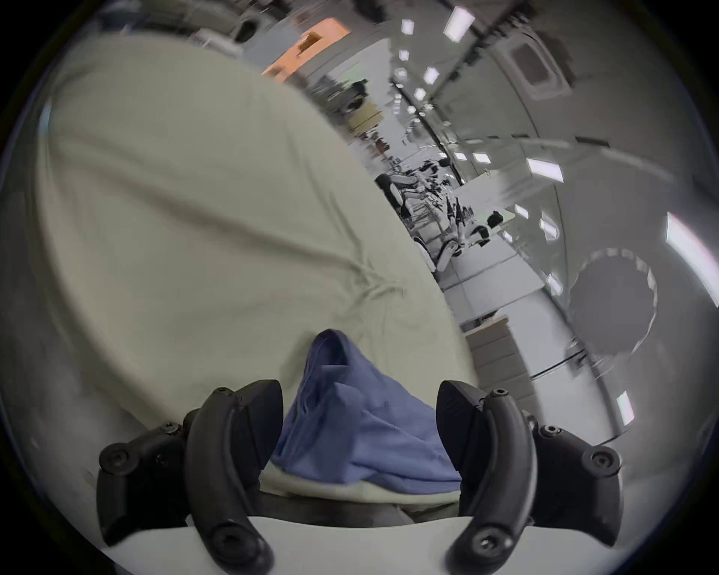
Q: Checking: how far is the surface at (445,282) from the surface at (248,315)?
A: 4251 mm
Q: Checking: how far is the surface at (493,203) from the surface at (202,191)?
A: 7049 mm
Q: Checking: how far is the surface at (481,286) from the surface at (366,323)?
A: 3645 mm
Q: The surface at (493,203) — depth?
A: 5259 mm
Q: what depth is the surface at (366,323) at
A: 250 mm
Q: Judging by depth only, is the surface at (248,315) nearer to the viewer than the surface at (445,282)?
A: yes
